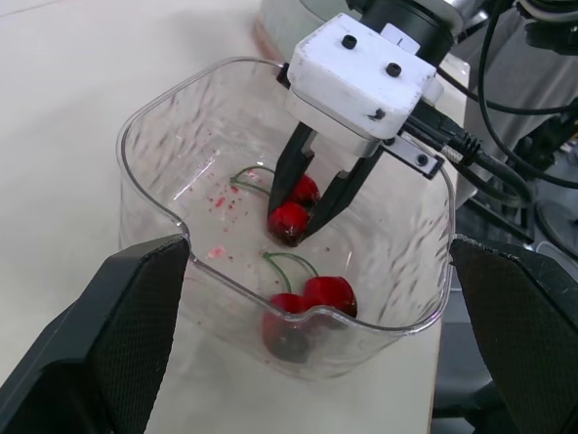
How far away does the spot at <157, 254> sit from the point where this was shot? 3.1 inches
Given the spot at <561, 326> and the spot at <230, 396>, return the one farther from the camera. The spot at <230, 396>
Camera-to-spot at <491, 334> range? 3.2 inches
What is the distance between the camera and the spot at <159, 360>? 3.1 inches
Range to the spot at <102, 282>? 2.7 inches
Compute the depth of the spot at <488, 346> in camera coordinates. 3.2 inches
